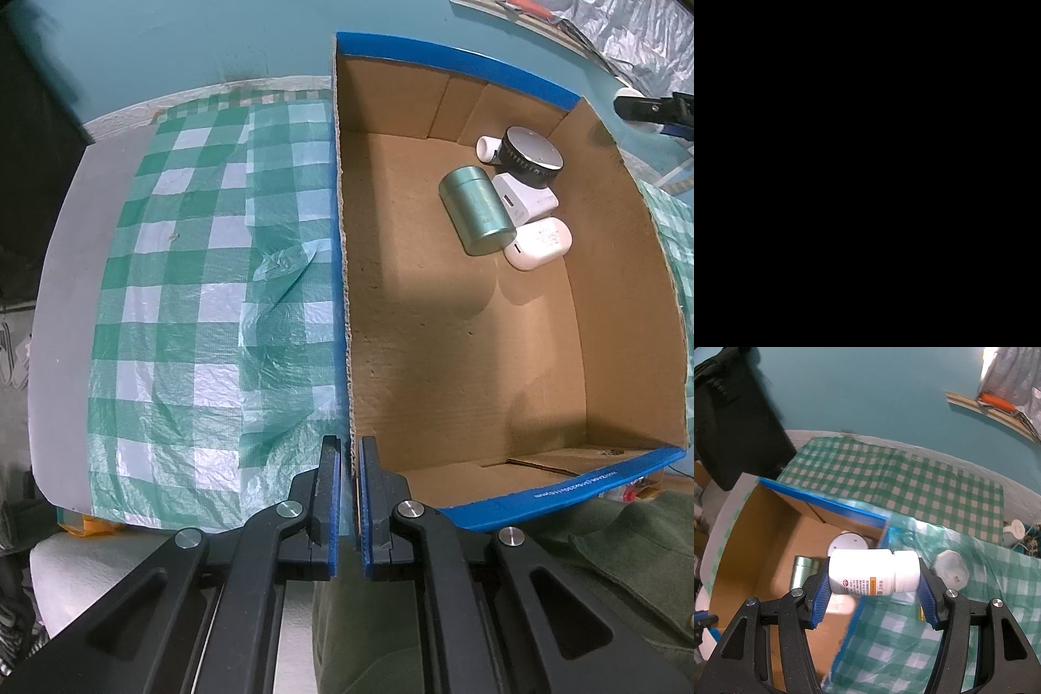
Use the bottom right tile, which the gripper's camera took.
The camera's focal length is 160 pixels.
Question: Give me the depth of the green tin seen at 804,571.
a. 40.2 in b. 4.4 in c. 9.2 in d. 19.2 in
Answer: c

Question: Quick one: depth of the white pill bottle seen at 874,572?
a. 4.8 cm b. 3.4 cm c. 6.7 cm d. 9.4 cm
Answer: d

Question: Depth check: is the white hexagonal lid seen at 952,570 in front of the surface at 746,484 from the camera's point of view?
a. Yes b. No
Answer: a

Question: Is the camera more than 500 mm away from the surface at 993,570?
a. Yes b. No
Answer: b

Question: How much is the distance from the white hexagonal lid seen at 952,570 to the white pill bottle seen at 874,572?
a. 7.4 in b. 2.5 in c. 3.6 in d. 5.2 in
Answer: a

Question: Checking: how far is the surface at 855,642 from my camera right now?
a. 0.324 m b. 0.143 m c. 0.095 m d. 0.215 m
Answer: d

